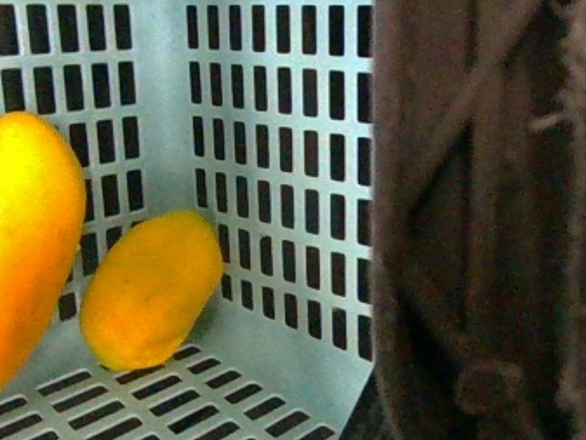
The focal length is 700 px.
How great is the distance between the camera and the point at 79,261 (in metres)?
0.30

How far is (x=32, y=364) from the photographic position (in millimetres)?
292

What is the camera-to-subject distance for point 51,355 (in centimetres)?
29.9

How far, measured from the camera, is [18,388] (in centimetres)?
28.5

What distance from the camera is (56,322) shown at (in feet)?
0.97

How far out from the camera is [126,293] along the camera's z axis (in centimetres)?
28.5

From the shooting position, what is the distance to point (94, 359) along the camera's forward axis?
309 mm
